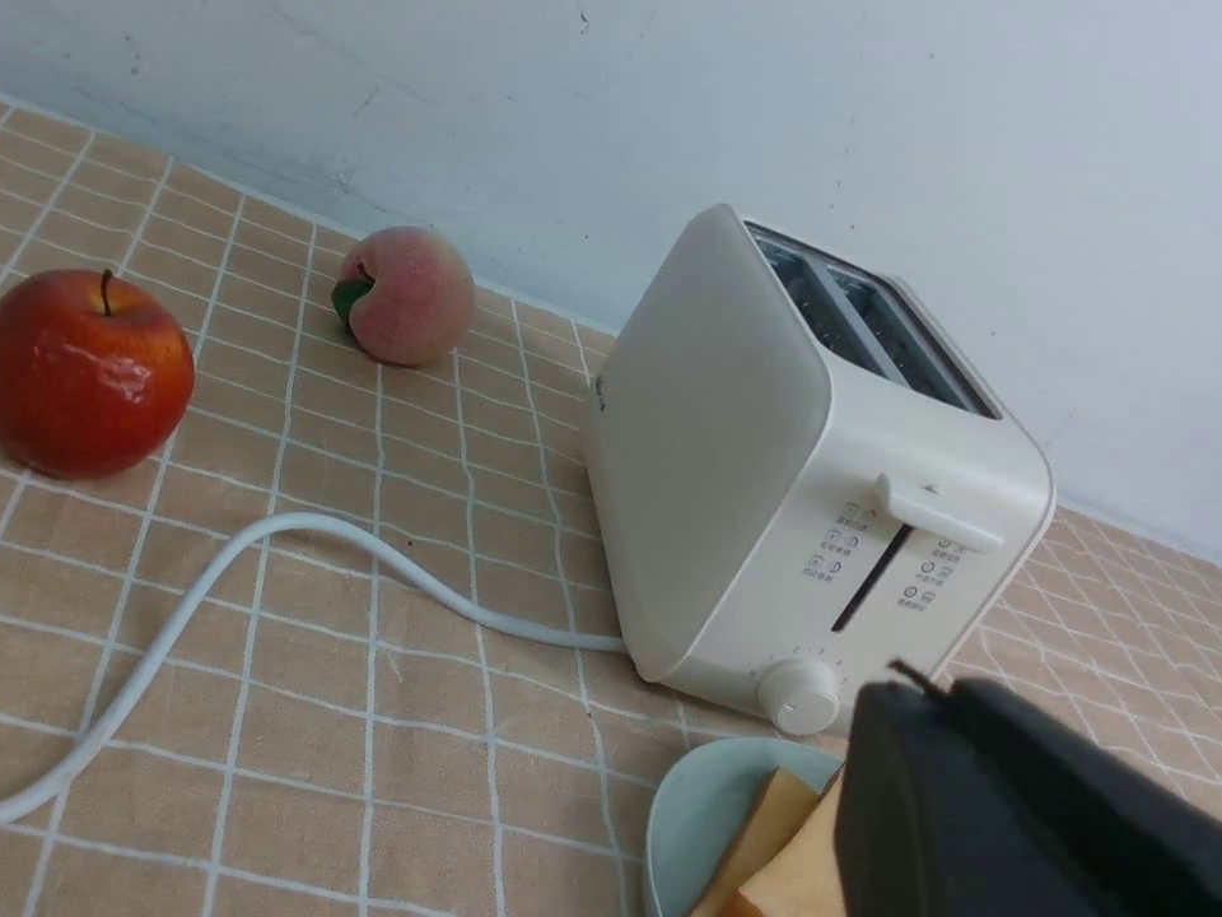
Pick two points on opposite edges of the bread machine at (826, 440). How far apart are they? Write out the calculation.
Actual size ≈ 21.3 cm
Endpoints: (676, 690), (914, 296)
Size in the image = √((914 - 676)² + (690 - 296)²) = 460 px
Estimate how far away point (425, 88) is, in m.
0.73
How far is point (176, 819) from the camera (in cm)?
36.0
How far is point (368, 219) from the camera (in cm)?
78.2
